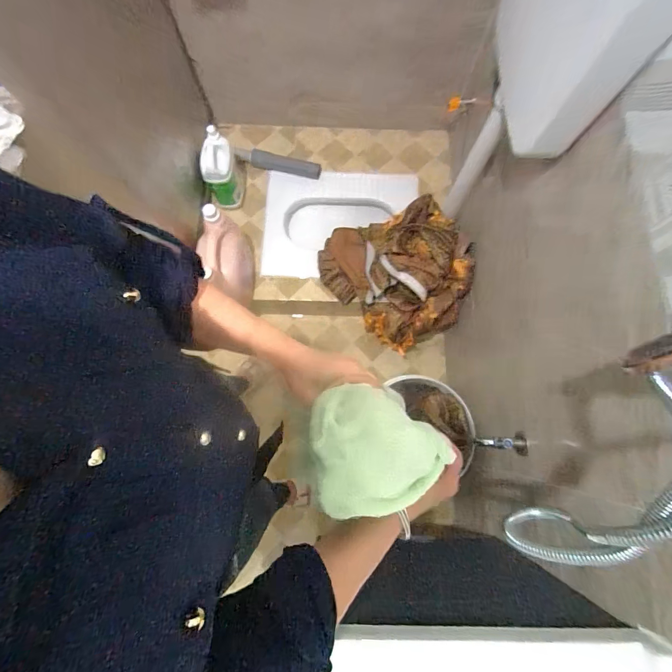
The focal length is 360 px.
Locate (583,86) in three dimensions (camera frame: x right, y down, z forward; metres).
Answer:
(0.373, -0.376, 0.534)

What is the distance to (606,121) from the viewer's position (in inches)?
21.31

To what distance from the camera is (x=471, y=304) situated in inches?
43.42

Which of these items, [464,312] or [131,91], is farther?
[464,312]

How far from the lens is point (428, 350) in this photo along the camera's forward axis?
133.8cm

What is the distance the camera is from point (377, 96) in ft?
4.150

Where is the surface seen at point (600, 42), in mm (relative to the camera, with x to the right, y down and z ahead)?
(360, -400, 484)

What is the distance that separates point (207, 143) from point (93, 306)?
0.974 meters

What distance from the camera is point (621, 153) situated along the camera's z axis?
20.68 inches

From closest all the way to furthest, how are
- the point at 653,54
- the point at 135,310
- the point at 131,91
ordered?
the point at 135,310 < the point at 653,54 < the point at 131,91

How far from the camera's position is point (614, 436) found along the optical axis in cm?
53.6

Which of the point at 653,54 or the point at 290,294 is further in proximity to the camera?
the point at 290,294

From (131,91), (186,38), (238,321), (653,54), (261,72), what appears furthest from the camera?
(261,72)

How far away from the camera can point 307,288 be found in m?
1.207

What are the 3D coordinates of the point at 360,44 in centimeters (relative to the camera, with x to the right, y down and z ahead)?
(8.0, -94.0, 114.7)

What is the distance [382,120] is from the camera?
132.1 cm

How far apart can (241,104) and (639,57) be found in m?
1.185

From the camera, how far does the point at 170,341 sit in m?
0.331

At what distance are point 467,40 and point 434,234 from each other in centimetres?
61.7

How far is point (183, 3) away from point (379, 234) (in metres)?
0.820

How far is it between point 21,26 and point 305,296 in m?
0.863

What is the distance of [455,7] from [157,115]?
0.885 m

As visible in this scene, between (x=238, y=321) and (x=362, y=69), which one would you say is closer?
(x=238, y=321)
